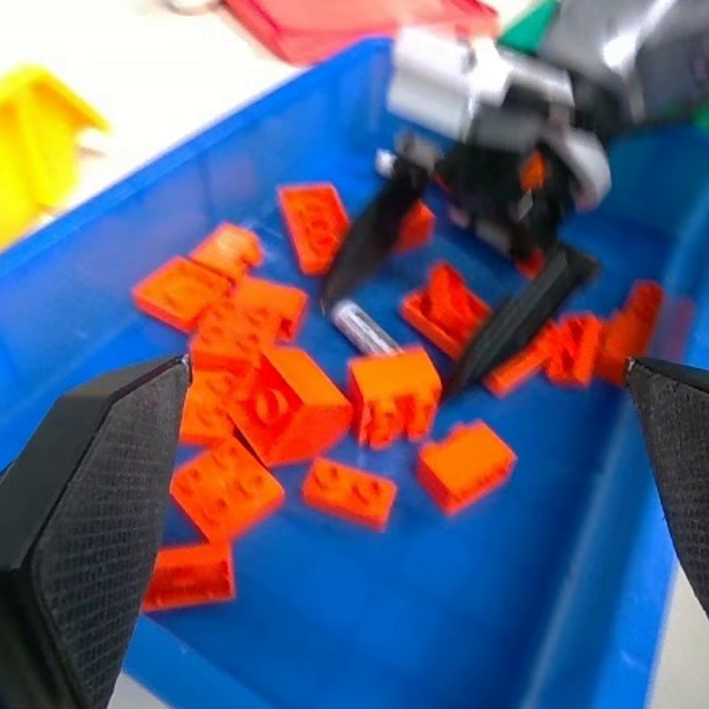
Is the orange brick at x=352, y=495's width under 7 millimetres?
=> No.
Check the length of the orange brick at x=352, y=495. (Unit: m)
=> Around 0.03 metres long.
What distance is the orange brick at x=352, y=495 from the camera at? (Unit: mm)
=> It's roughly 220 millimetres from the lens.
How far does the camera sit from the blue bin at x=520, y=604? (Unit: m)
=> Around 0.20 metres.
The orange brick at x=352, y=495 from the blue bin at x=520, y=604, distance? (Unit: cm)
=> That's roughly 6 centimetres.
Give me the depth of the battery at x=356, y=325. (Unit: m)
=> 0.27 metres, roughly.
